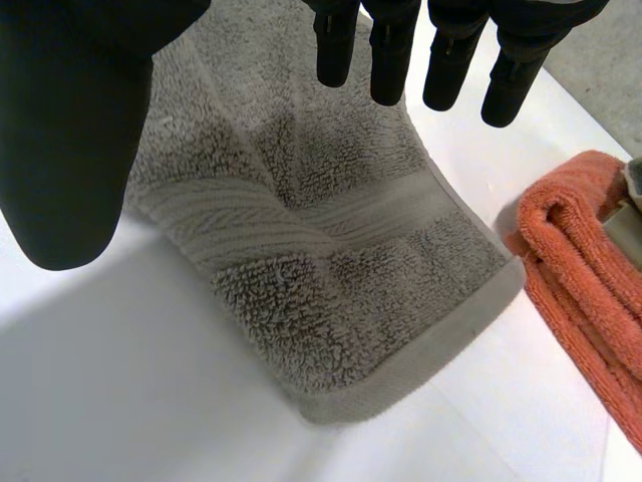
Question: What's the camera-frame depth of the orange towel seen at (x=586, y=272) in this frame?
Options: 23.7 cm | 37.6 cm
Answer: 23.7 cm

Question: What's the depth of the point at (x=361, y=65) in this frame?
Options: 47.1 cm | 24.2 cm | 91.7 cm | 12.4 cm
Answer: 24.2 cm

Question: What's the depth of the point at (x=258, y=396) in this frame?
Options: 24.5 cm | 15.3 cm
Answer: 15.3 cm

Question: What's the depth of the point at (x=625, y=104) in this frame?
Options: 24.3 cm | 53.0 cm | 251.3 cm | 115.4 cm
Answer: 53.0 cm

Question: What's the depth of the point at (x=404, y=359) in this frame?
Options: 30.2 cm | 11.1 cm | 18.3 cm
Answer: 18.3 cm

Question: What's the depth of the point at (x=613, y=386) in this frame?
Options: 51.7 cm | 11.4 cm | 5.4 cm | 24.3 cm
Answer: 24.3 cm

